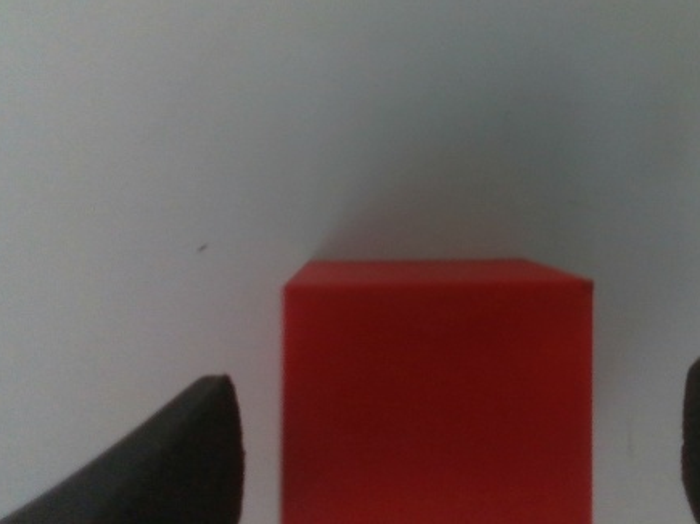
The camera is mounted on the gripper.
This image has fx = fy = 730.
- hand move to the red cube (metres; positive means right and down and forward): [-0.006, -0.004, +0.002]
